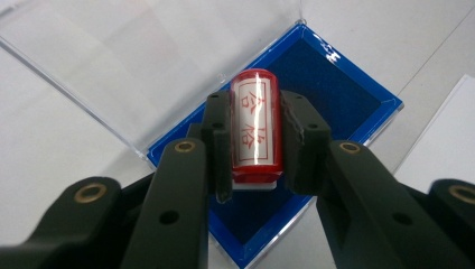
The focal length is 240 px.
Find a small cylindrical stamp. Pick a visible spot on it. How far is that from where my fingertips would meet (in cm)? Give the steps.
Where the fingertips would meet: at (248, 124), depth ~ 10.8 cm
Small cylindrical stamp: at (254, 86), depth ~ 10.3 cm
Forward = object depth - fingertip depth = 10.3 - 10.8 = -0.5 cm
Right of the fingertips ~ 0.3 cm
Down from the fingertips ~ -1.6 cm
Straight-line distance = sqrt(forward**2 + right**2 + down**2) = sqrt((-0.5)**2 + 0.3**2 + (-1.6)**2) = 1.7 cm
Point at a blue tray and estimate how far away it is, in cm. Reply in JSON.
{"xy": [355, 103], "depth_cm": 14.6}
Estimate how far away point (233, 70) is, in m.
0.172
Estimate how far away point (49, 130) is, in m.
0.162
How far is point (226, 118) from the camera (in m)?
0.092
